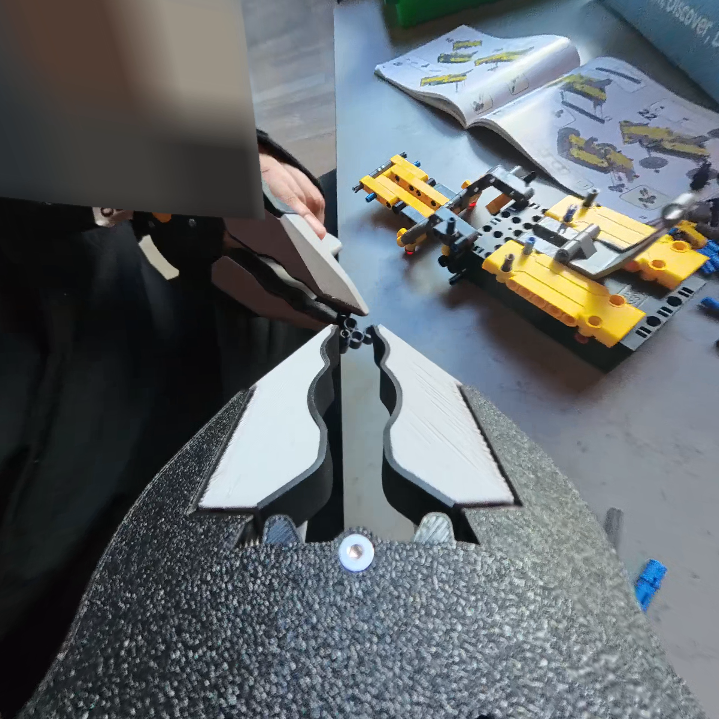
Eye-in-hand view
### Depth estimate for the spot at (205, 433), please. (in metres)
0.079 m.

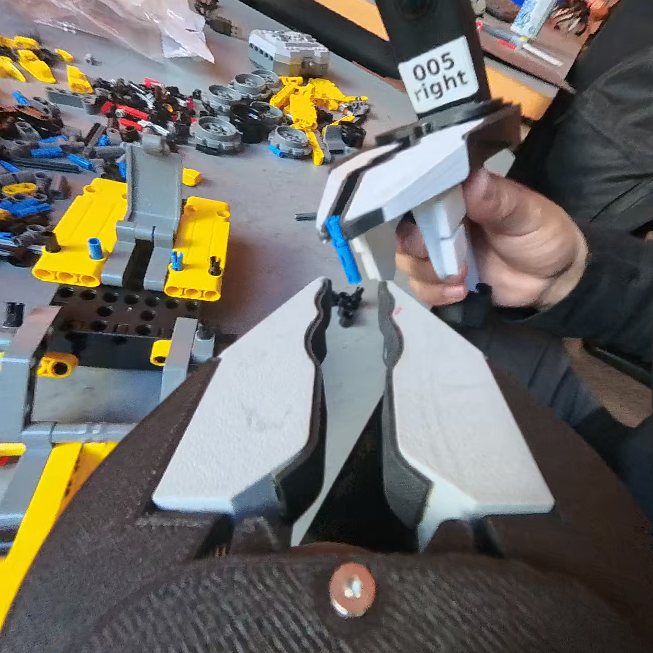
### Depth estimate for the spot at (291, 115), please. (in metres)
0.392 m.

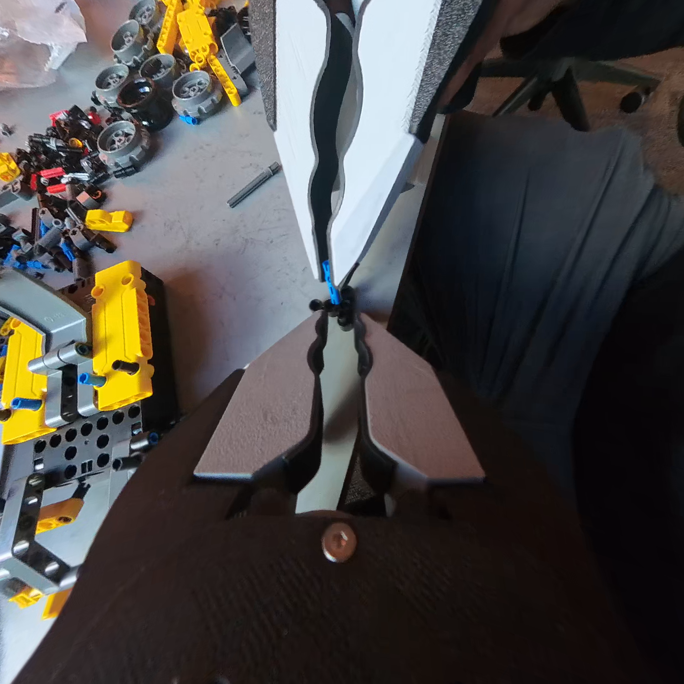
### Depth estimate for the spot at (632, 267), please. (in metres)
0.193 m.

